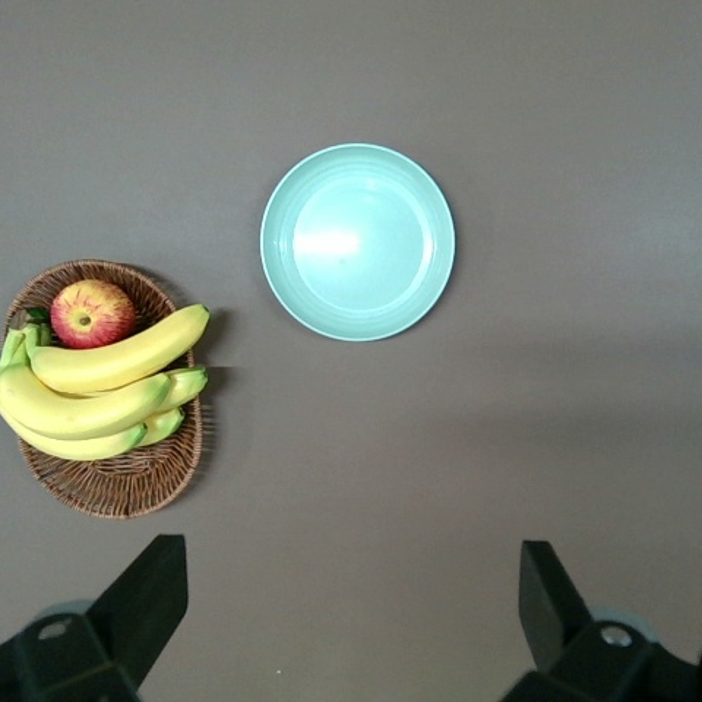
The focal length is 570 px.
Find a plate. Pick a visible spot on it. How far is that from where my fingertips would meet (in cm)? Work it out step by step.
Where the fingertips would meet: pixel (355, 571), depth ≈ 16.4 cm
Plate: pixel (359, 227), depth ≈ 59.3 cm
Ahead = object depth - fingertip depth = 59.3 - 16.4 = 42.9 cm
Right of the fingertips ≈ -2.3 cm
Down from the fingertips ≈ -19.8 cm
Straight-line distance = √(ahead² + right² + down²) = √(42.9² + (-2.3)² + (-19.8)²) = 47.3 cm
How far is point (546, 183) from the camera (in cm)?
58.8
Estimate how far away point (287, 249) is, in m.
0.591
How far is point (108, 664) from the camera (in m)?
0.088
